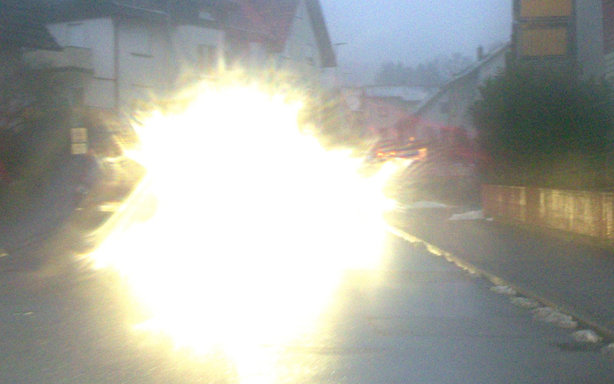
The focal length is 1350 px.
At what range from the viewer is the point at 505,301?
48.3 feet

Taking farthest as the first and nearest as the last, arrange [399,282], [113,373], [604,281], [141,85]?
[141,85]
[399,282]
[604,281]
[113,373]

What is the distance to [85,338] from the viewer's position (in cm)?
1091

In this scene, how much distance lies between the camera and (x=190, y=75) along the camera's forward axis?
64934 millimetres

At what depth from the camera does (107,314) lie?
12596 millimetres

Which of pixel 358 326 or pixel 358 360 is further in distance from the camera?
pixel 358 326

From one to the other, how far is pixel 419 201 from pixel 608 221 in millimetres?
17070

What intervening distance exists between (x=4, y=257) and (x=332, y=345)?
30.5ft

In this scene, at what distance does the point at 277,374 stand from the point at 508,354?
226 centimetres

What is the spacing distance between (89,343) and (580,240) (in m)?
12.3

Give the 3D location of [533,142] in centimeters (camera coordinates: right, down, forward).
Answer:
(429, -94, 2573)

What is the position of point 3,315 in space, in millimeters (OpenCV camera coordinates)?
(-2834, 1148, 12594)

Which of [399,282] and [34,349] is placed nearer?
[34,349]

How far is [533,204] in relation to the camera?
25.3 m

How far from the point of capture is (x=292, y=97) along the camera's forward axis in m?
75.4

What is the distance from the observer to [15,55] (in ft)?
112

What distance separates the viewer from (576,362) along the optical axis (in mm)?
10242

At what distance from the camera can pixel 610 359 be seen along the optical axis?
1035 centimetres

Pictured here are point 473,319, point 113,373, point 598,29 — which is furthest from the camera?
point 598,29

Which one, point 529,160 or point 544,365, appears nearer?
point 544,365

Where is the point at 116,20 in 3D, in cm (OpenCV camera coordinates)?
(-884, -790, 6240)

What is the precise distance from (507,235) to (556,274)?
7455 millimetres

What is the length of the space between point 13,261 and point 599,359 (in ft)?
34.3
